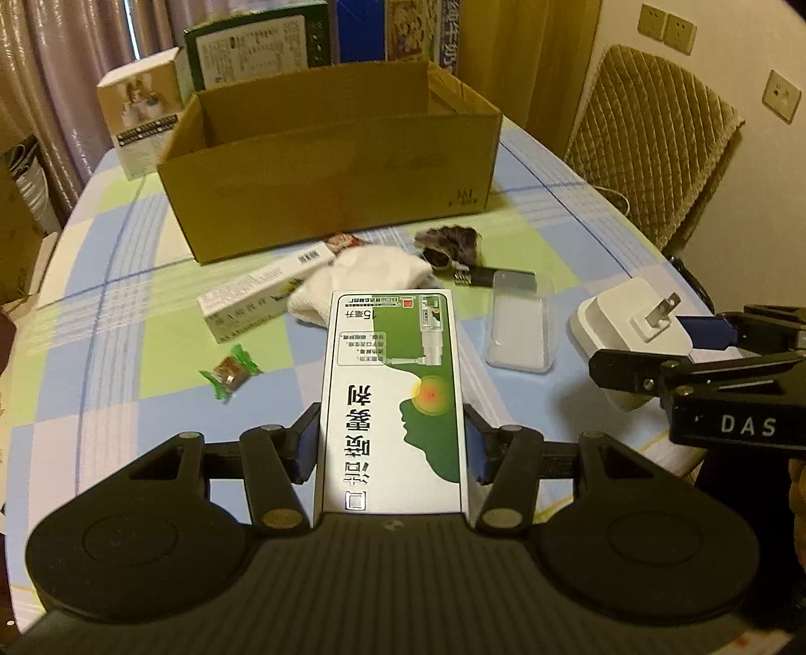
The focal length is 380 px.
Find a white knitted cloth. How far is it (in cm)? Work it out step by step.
Location: (373, 274)
Endpoints: (287, 308), (415, 255)
Apparent span = √((415 − 287)² + (308 − 255)²) = 139 px
Real span ≈ 11.5 cm
Depth = focal length × real span / apparent span = 380 × 11.5 / 139 = 31.4 cm
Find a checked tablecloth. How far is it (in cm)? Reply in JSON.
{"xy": [101, 352], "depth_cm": 29.9}
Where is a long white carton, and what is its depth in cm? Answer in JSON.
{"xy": [262, 298], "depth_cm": 30.9}
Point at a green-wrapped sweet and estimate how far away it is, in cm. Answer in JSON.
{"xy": [230, 370], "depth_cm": 28.0}
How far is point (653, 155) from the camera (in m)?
0.685
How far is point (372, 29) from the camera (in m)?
0.453
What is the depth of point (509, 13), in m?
0.638
